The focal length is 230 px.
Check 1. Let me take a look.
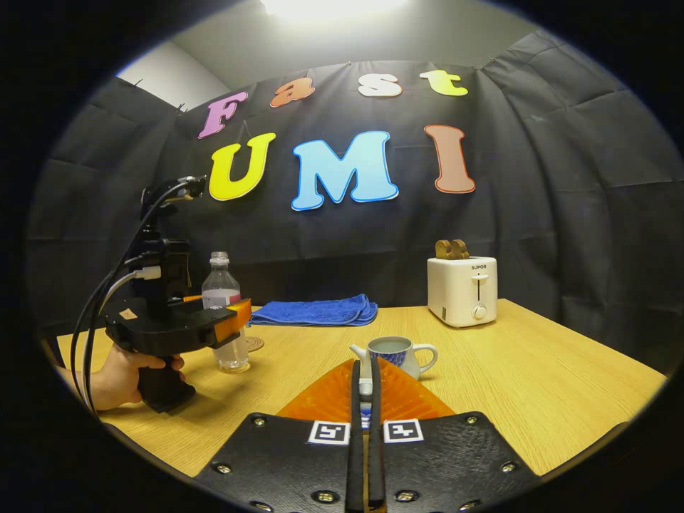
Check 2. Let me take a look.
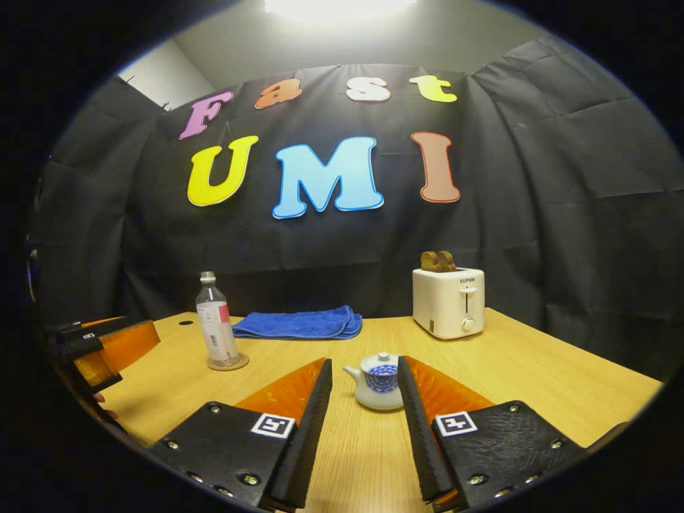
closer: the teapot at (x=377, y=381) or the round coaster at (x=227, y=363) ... the teapot
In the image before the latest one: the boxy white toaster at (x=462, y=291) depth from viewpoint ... 41.3 centimetres
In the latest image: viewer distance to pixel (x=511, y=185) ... 60.0 centimetres
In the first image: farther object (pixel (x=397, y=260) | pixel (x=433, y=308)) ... pixel (x=397, y=260)
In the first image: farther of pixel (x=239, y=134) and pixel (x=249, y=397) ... pixel (x=239, y=134)
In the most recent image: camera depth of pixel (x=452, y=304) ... 41.6 centimetres
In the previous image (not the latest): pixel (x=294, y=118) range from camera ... 76.8 centimetres
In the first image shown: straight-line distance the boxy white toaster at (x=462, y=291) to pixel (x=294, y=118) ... 92.2 centimetres
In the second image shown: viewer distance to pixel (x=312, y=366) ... 12.7 centimetres
